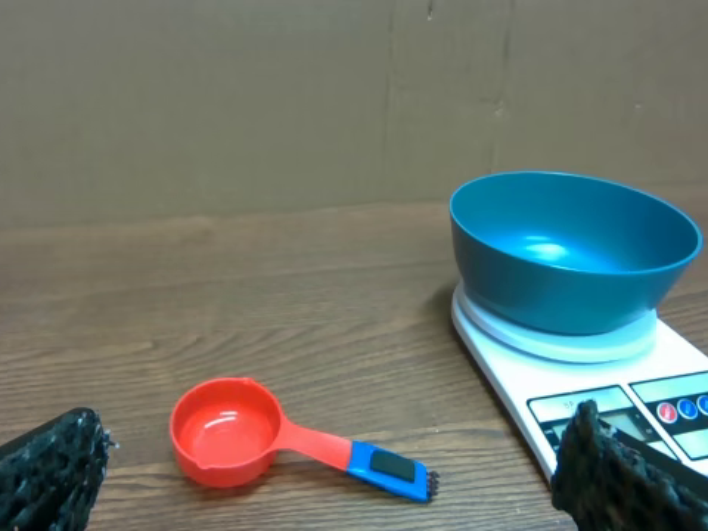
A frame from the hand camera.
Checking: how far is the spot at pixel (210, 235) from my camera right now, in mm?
552
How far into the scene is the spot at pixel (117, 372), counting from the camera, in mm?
351
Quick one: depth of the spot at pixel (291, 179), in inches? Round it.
24
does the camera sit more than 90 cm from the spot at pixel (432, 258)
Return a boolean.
False
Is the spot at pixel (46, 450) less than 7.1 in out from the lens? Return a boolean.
True
